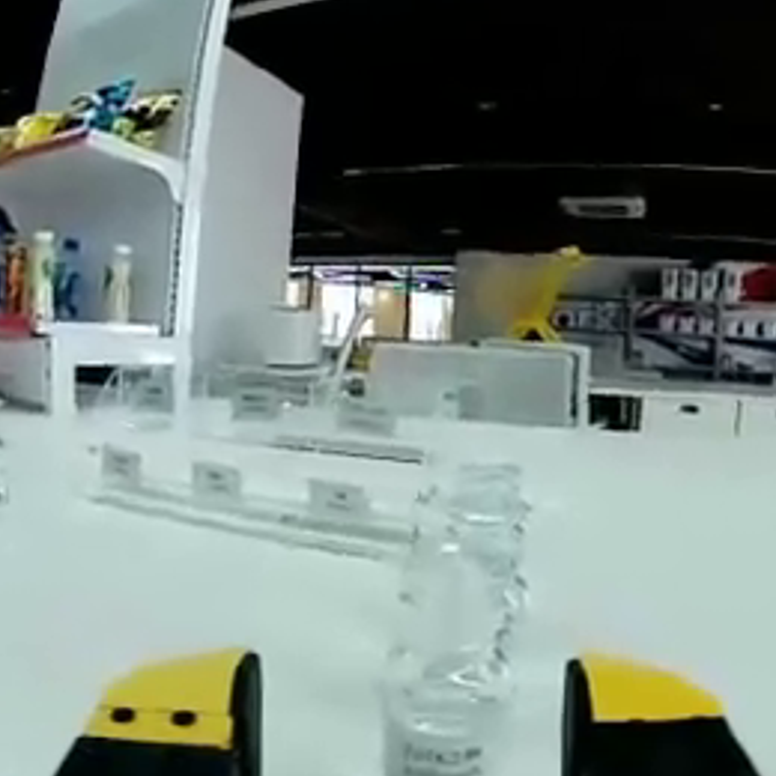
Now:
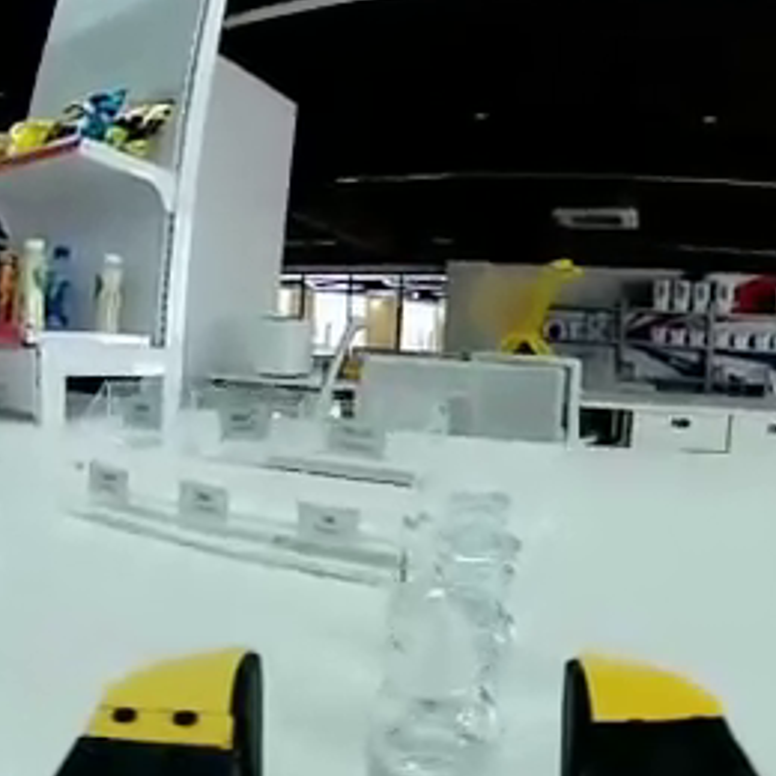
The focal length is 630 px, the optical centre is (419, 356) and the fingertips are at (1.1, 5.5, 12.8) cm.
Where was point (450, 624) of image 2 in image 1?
[464, 575]
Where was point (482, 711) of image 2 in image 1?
[495, 669]
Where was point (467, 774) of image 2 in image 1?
[481, 732]
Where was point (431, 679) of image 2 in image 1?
[444, 634]
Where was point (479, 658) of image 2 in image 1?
[493, 612]
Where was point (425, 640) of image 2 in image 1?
[438, 593]
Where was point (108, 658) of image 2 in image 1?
[117, 645]
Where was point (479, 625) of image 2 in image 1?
[493, 575]
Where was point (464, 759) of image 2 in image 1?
[477, 718]
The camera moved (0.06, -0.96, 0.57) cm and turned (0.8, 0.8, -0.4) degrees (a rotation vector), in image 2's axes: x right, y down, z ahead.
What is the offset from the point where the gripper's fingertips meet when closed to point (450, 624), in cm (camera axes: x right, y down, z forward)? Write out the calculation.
Same point in image 1: (464, 575)
Lens distortion: too large to triangulate
Estimated depth ≈ 17.7 cm
Right of the camera ≈ 0.9 cm
Down from the camera ≈ 8.1 cm
From the fingertips = (right, down, depth) − fingertips = (0.9, 8.1, 17.7) − (1.1, 5.5, 12.8) = (-0.2, 2.6, 4.9) cm
Is that point where the fingertips would close? no
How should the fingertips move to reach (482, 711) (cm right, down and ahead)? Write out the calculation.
Same point in image 1: (495, 669)
Lens distortion: too large to triangulate
Estimated depth ≈ 18.0 cm
Right of the camera ≈ 2.0 cm
Down from the camera ≈ 11.5 cm
From the fingertips = (right, down, depth) − fingertips = (2.0, 11.5, 18.0) − (1.1, 5.5, 12.8) = (0.9, 6.0, 5.2) cm
Is that point where the fingertips would close? no
